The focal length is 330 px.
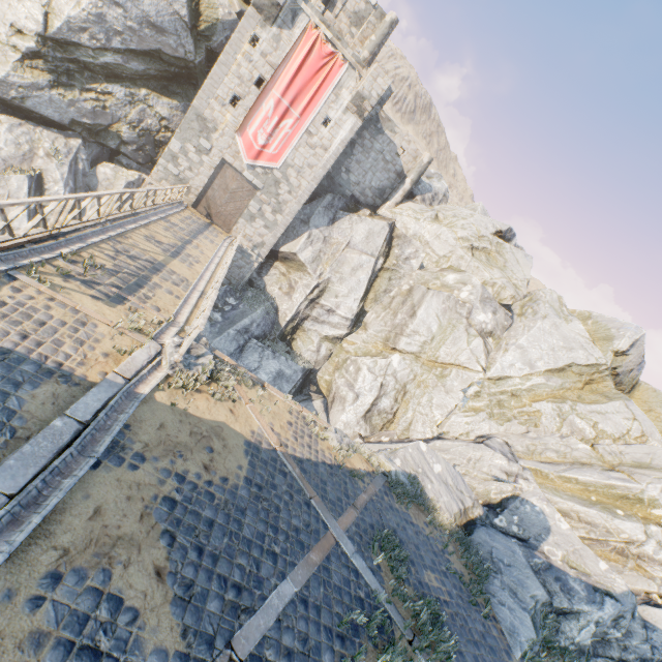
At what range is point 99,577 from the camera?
399 centimetres

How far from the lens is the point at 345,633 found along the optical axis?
552 cm

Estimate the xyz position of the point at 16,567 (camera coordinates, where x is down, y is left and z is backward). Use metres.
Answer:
(2.56, 3.41, -3.59)

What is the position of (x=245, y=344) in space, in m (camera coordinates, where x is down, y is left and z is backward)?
(0.97, 5.95, -23.08)

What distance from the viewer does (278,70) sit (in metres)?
20.8

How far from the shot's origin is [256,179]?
2302cm

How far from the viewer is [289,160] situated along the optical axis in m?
23.0

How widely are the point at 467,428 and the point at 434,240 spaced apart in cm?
1510

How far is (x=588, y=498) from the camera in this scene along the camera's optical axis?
1380 cm

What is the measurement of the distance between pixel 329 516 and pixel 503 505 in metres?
9.50

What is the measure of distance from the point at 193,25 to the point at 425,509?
28.9 m

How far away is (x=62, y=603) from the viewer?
11.8 feet

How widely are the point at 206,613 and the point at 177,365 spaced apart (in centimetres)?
507

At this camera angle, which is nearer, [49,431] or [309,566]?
[49,431]

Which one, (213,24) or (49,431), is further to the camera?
(213,24)

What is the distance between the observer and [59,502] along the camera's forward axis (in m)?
4.32

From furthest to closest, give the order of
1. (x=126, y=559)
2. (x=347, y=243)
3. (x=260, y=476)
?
(x=347, y=243), (x=260, y=476), (x=126, y=559)

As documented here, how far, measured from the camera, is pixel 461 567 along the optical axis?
950 centimetres

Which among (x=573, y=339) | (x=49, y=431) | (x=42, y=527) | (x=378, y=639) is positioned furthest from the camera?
(x=573, y=339)

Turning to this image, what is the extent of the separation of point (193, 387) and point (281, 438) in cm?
262

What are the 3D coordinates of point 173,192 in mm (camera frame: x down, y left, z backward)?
(-7848, 8965, -18812)

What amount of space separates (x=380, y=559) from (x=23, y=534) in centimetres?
642
